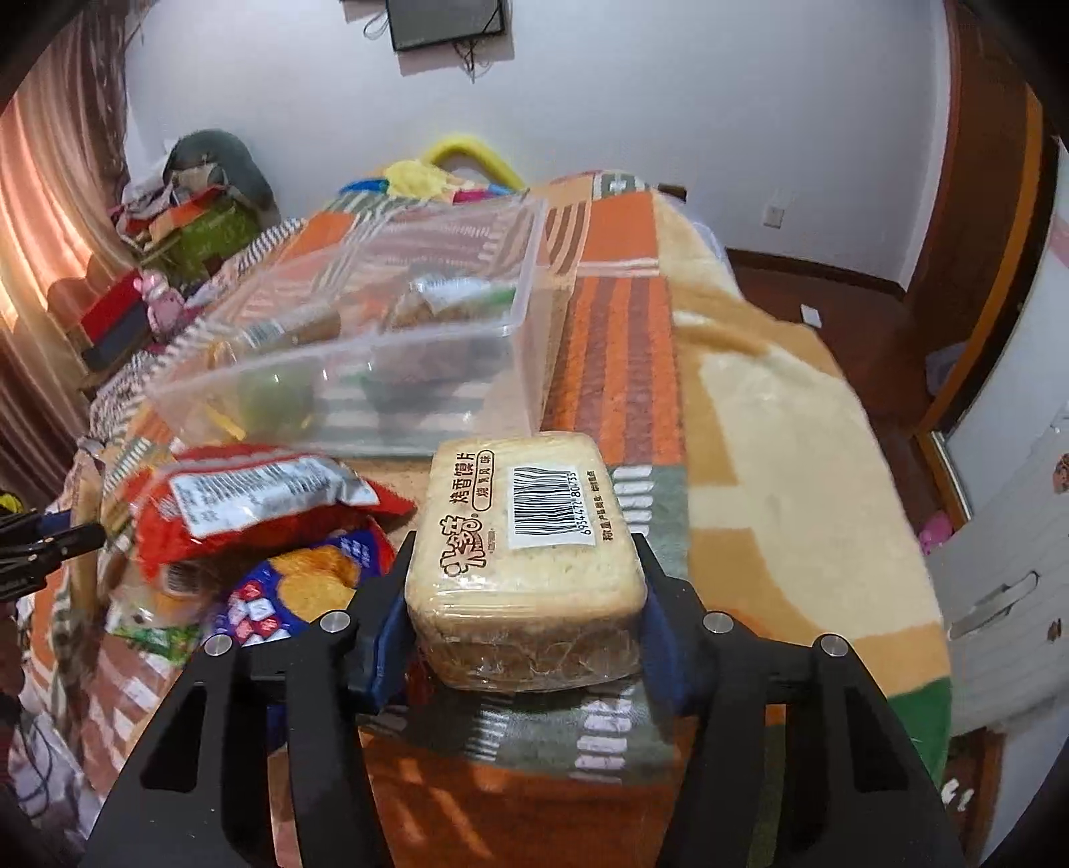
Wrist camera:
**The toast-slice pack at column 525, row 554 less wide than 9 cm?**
yes

